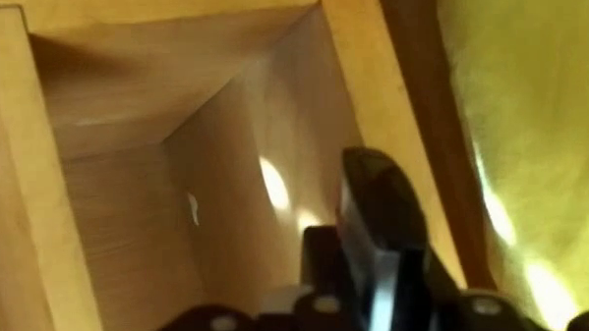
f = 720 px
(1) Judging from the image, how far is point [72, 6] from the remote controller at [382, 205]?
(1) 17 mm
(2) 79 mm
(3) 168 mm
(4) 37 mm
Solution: 2
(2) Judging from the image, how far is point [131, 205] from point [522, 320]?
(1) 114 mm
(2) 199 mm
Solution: 2
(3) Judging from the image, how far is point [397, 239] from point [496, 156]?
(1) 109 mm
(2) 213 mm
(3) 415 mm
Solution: 1
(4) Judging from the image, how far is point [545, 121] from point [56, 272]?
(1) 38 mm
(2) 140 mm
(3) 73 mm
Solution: 2
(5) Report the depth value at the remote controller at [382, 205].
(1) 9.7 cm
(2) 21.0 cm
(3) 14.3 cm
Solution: 3
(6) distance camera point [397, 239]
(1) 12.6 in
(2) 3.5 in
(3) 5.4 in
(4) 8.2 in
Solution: 3
